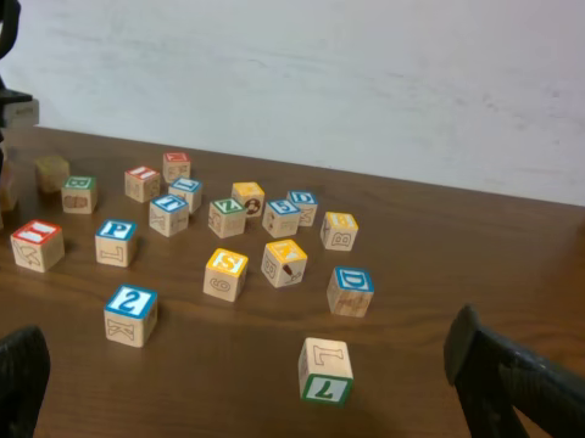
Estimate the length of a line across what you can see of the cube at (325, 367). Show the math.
Real span ≈ 4.1 cm
Edges: (321, 402), (329, 341)
Span in pixels = √((329 − 321)² + (402 − 341)²) = 62 px
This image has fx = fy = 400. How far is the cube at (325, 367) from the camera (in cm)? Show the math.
Distance from the camera = focal length × real span ÷ span in pixels = 400 × 4.1 ÷ 62 = 26.5 cm
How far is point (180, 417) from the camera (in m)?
0.25
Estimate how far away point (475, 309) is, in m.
0.38
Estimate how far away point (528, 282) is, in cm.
43.7
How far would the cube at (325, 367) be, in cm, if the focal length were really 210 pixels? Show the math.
Distance from the camera = focal length × real span ÷ span in pixels = 210 × 4.1 ÷ 62 = 13.9 cm
